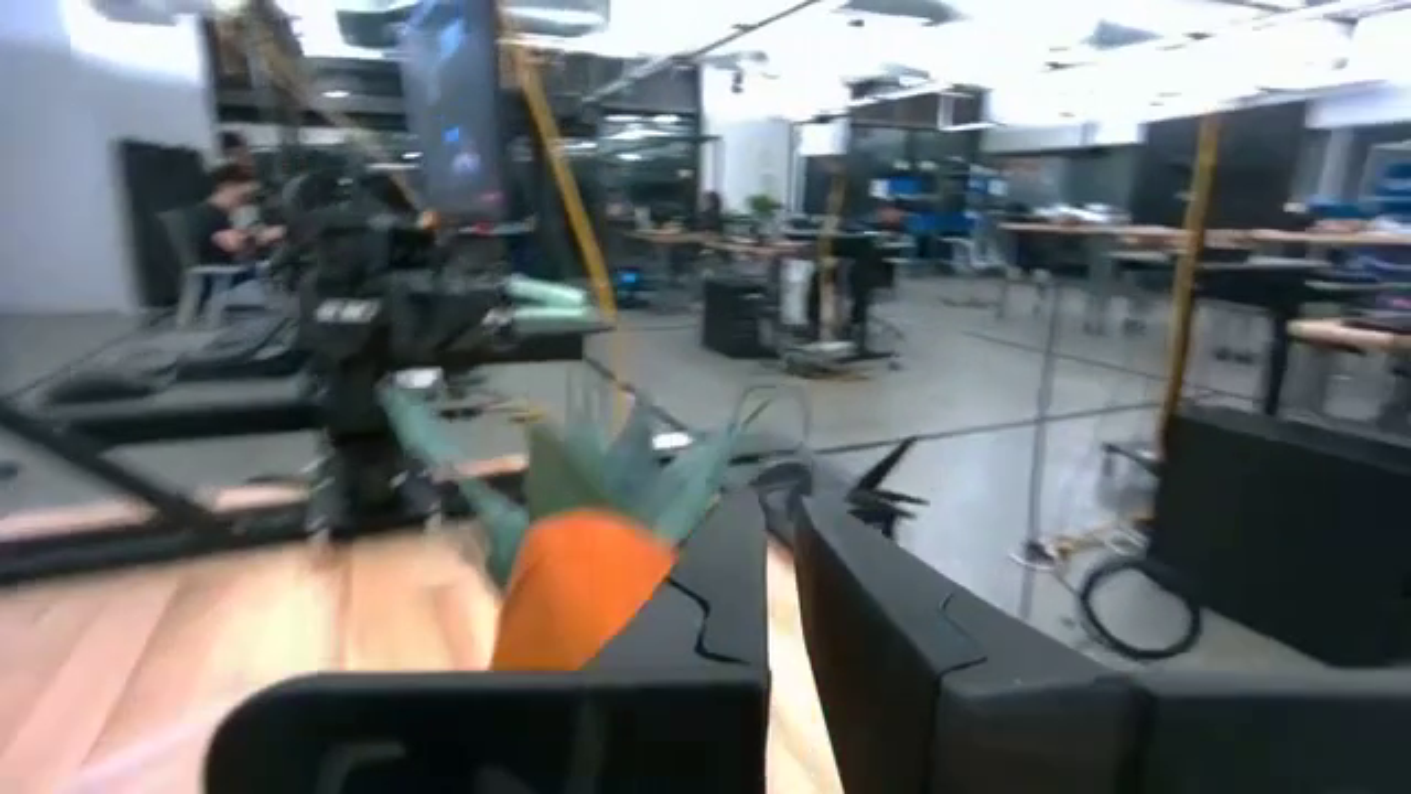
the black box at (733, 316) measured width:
40 cm
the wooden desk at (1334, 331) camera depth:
230 cm
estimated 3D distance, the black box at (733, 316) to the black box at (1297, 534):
317 cm
